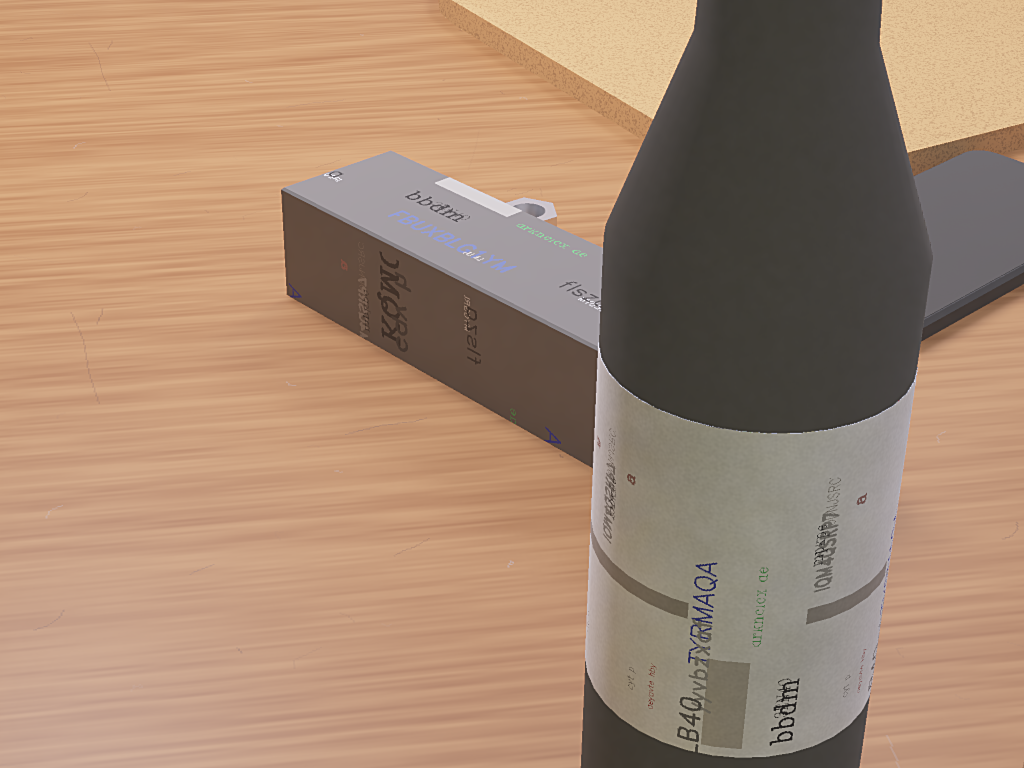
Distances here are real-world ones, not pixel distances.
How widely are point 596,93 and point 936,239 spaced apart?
0.174m

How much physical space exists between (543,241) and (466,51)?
27.5cm

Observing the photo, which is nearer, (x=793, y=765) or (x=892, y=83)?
(x=793, y=765)

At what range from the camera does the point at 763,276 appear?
312 mm

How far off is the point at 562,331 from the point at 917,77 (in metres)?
0.336

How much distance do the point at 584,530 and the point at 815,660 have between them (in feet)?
0.493

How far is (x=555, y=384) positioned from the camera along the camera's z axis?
20.59 inches

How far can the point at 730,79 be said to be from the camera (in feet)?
1.014

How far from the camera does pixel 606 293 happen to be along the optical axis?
338 millimetres

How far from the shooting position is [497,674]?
1.462ft

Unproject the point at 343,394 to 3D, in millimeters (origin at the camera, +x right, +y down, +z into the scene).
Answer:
(-51, 3, 558)

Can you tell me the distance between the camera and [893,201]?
12.50 inches

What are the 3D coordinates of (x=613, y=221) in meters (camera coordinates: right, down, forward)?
(0.018, -0.030, 0.336)

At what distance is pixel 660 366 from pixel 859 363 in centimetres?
3.5

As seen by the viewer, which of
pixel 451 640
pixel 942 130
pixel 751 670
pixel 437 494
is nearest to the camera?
pixel 751 670

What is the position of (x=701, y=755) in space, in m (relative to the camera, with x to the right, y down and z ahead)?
(0.037, 0.073, 0.364)

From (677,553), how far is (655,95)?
17.63 inches

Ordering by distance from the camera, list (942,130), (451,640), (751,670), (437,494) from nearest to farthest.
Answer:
(751,670)
(451,640)
(437,494)
(942,130)

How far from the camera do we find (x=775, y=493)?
0.331 m

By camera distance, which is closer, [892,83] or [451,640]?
[451,640]

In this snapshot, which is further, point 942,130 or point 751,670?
point 942,130

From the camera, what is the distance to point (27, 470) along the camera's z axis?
52.0 cm

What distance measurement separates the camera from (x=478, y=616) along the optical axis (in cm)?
46.5
